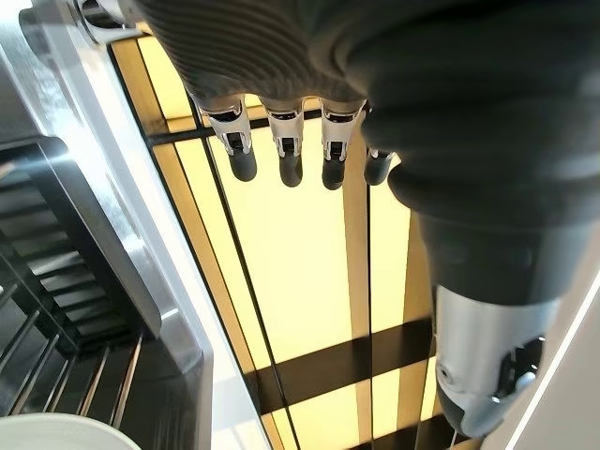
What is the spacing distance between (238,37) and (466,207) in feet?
0.198

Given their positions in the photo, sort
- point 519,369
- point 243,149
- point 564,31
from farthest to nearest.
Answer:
point 243,149, point 519,369, point 564,31

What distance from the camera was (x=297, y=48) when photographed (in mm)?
67

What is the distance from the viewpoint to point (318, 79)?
0.259 feet

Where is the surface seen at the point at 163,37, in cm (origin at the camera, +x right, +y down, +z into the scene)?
(-3.4, -4.9, 7.0)

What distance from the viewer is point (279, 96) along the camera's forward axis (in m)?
0.090

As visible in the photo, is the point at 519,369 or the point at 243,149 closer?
the point at 519,369

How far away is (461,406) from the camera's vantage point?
0.082 meters

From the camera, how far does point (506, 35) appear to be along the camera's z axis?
0.046 m

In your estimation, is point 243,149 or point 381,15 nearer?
point 381,15

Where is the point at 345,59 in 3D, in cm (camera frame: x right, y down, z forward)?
(0.8, -3.8, 6.2)

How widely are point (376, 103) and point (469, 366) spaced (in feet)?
0.218

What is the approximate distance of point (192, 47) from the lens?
71 mm

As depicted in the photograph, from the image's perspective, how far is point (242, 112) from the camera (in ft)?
0.403

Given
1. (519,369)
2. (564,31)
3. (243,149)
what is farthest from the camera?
(243,149)

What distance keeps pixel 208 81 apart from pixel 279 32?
0.030m

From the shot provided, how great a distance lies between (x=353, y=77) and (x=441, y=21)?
1.9 cm

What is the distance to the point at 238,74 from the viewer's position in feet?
0.258

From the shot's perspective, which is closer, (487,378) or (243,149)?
(487,378)

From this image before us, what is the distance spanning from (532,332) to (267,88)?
89 millimetres

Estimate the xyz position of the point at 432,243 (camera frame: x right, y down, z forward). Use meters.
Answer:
(0.026, 0.000, 0.062)

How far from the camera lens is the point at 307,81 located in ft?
0.261
